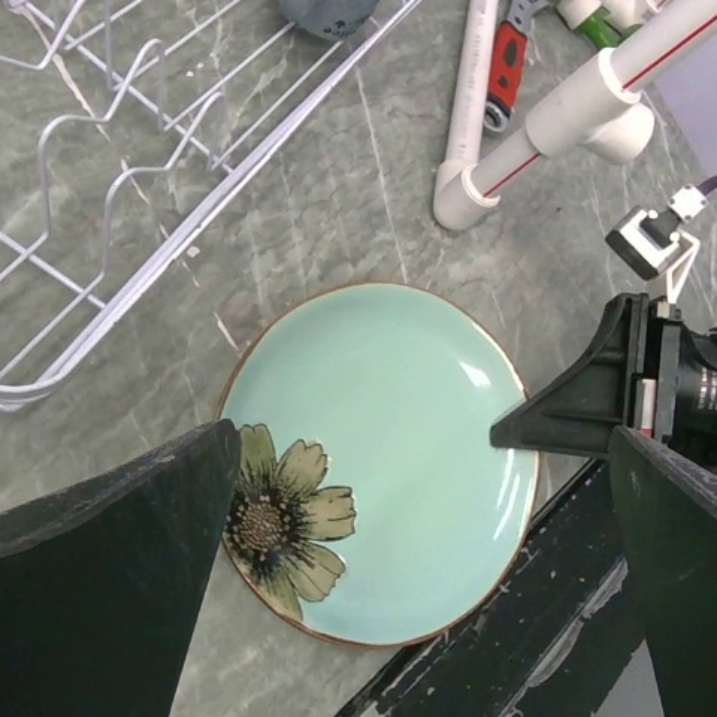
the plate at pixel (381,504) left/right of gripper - Left.
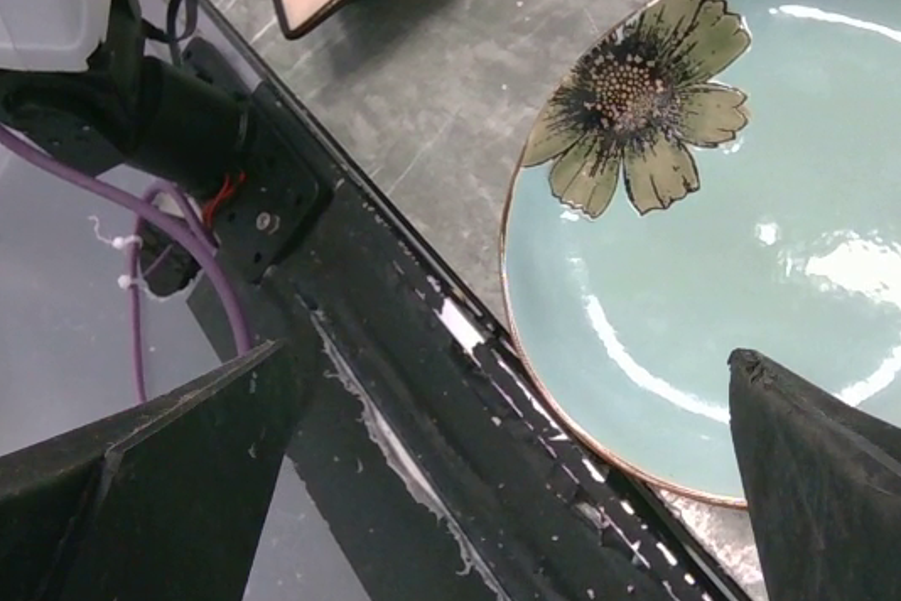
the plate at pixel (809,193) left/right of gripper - Right.
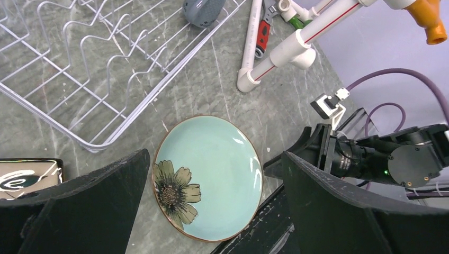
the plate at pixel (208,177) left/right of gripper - Left.
